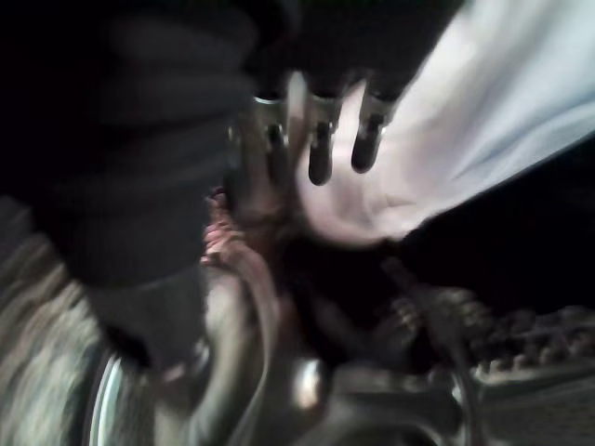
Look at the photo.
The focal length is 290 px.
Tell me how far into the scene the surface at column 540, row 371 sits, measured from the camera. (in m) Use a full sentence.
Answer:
The surface at column 540, row 371 has a depth from the camera of 0.127 metres.
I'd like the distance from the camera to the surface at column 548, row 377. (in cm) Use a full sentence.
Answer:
Seen from the camera, the surface at column 548, row 377 lies at a depth of 12.4 centimetres.
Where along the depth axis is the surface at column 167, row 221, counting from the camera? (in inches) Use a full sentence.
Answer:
Seen from the camera, the surface at column 167, row 221 lies at a depth of 2.5 inches.
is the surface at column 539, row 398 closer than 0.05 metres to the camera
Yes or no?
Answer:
no
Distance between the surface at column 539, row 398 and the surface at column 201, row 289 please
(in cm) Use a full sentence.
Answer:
The real-world distance between the surface at column 539, row 398 and the surface at column 201, row 289 is approximately 14.8 centimetres.
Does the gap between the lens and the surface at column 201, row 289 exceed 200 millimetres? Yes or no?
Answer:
no
